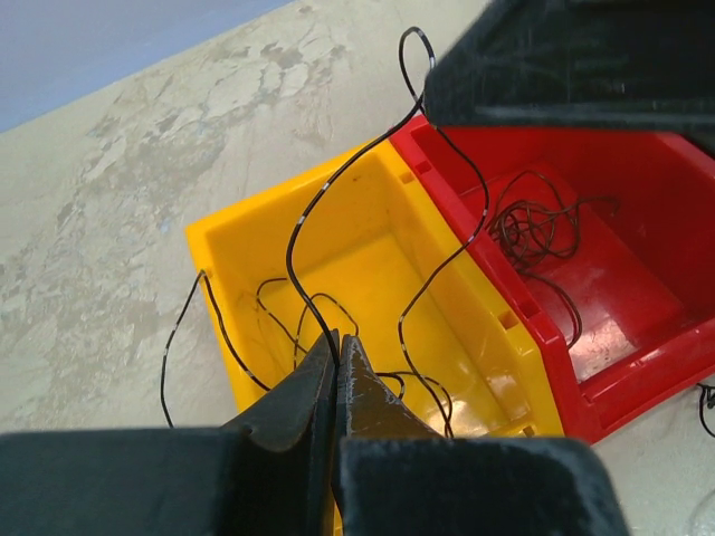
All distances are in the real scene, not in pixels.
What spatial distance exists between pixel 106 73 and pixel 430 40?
1.081 feet

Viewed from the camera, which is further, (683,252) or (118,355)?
(118,355)

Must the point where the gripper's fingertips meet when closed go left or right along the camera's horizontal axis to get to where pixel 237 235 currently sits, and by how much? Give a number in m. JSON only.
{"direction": "left", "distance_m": 0.060}

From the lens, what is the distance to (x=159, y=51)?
44.8 centimetres

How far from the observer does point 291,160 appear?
34.5 centimetres

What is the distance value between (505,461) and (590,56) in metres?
0.08

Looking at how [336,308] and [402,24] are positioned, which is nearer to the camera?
[336,308]

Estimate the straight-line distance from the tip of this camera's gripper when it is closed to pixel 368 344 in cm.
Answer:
11.6

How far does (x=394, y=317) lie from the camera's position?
267 mm

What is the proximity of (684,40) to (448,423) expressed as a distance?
201 mm

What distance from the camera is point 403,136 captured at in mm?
233

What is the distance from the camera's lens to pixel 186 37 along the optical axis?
452 mm

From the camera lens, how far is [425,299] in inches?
10.60

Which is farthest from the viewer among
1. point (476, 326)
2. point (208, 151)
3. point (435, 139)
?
point (208, 151)

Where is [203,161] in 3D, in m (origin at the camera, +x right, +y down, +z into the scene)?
(-0.134, -0.092, 0.360)

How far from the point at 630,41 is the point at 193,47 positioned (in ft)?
1.51

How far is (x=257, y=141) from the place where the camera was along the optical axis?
1.185 feet

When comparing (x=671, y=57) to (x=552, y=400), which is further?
(x=552, y=400)

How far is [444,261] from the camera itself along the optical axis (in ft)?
0.67

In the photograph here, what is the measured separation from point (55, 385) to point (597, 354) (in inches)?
13.31

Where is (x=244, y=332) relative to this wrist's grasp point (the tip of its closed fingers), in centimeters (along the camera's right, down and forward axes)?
(-4.8, 0.4, 5.6)

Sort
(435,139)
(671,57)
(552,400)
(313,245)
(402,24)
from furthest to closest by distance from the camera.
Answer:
(402,24), (313,245), (435,139), (552,400), (671,57)

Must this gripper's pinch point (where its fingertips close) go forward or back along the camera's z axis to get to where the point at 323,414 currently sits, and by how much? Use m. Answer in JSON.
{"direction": "back", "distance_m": 0.057}

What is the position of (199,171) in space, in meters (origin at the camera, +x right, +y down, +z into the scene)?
(-0.135, -0.082, 0.355)

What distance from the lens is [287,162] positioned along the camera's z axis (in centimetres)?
34.4

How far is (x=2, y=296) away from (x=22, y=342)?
0.05 meters

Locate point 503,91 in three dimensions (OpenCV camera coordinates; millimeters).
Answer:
(30, -39, 93)
